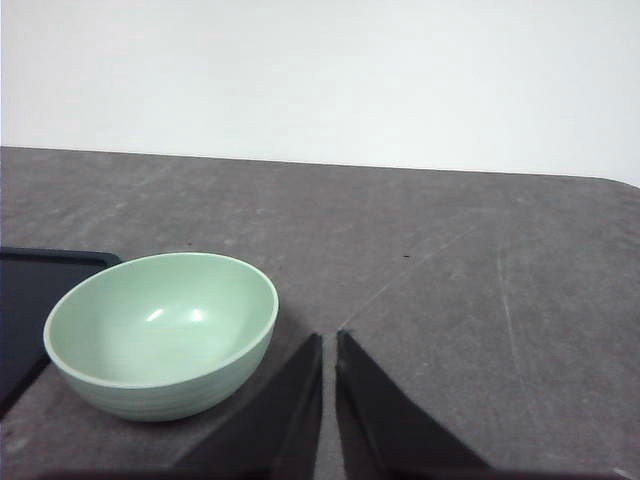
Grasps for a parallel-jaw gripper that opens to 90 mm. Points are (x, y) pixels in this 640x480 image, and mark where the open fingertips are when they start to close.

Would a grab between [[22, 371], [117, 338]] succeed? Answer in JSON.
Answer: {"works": true}

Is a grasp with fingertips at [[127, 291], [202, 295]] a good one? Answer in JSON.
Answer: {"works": false, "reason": "finger_hits_object"}

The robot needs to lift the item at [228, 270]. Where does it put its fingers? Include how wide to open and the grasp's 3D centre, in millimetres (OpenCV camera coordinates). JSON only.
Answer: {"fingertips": [[13, 368], [124, 346]], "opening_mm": 61, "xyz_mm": [-158, 73, 278]}

